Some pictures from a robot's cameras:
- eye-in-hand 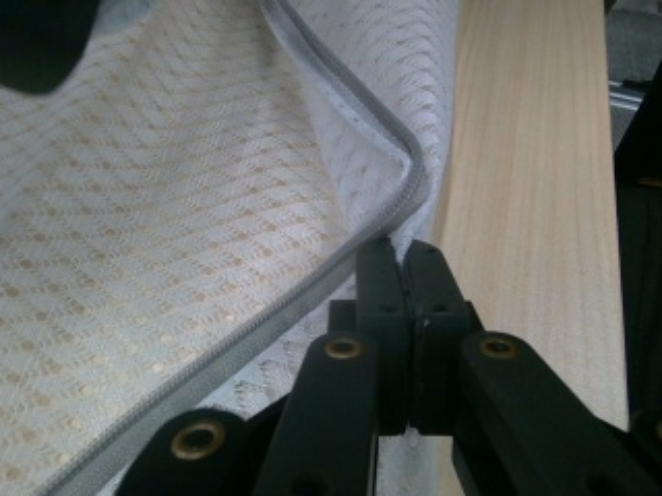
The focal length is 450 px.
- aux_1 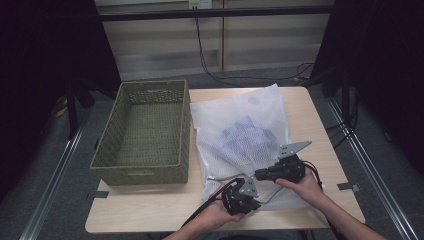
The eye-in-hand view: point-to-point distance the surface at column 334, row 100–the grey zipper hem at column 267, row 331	0.06 m
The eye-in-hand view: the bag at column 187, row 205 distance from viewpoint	0.13 m
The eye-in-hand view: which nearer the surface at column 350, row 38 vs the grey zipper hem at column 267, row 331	The grey zipper hem at column 267, row 331
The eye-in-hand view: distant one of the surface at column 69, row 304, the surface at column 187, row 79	The surface at column 187, row 79
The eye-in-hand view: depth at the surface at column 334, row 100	0.12 m
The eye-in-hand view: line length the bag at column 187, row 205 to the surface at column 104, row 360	0.05 m
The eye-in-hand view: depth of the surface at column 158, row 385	0.09 m
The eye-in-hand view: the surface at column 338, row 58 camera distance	0.12 m
